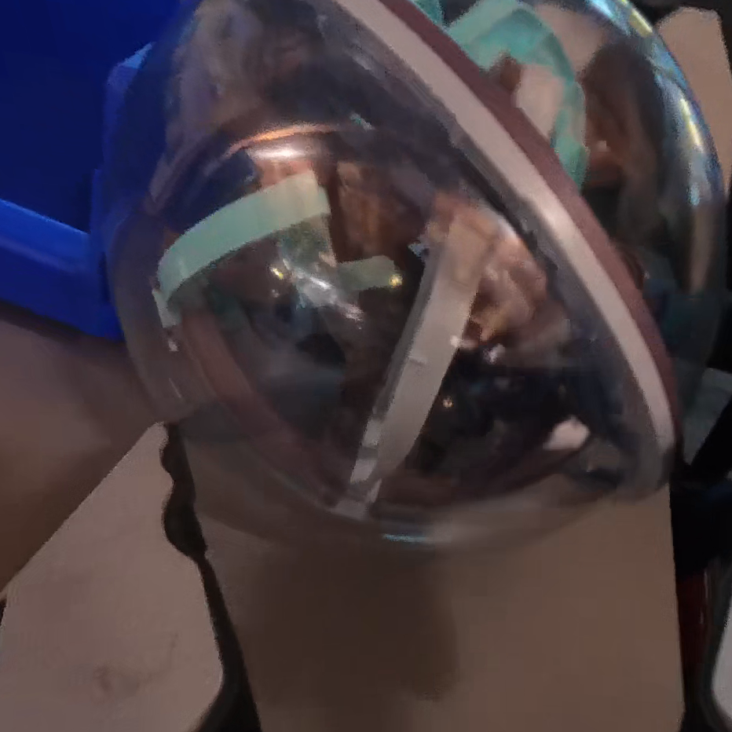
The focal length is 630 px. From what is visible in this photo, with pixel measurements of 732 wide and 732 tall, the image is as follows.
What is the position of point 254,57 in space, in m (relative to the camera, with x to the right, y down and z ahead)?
(-0.016, -0.049, 0.119)

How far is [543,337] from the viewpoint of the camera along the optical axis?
0.332 feet

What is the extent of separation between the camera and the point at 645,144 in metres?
0.122

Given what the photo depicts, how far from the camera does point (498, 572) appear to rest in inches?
8.41

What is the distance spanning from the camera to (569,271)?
9.4 cm

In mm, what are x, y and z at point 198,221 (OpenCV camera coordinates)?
(-27, -23, 120)

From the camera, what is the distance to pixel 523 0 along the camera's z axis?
12.4cm

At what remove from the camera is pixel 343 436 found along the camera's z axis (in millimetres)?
113

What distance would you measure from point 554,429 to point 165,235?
0.078 m

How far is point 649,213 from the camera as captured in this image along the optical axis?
0.395 feet

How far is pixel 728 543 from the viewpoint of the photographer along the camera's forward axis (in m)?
0.372

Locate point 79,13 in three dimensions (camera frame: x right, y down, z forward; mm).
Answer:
(-138, -173, 389)

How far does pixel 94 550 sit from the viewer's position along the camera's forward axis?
0.096m
